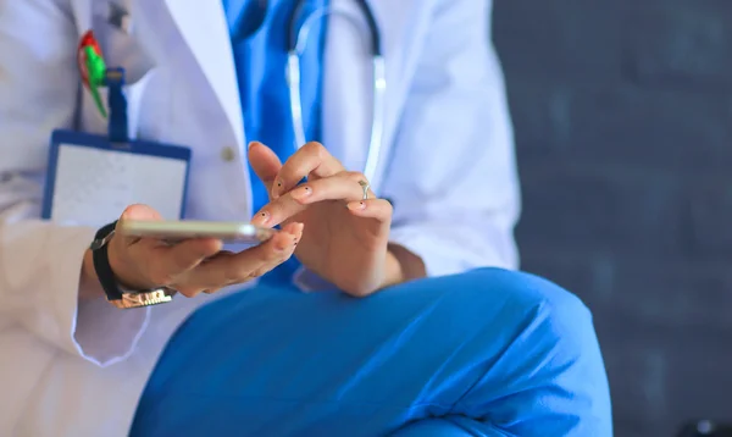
the wristwatch measured length ... 69mm.
the id badge holder width, estimated ... 131mm.
the id badge holder camera depth ... 1216mm.
sensor-to-wristwatch distance ... 1081mm.
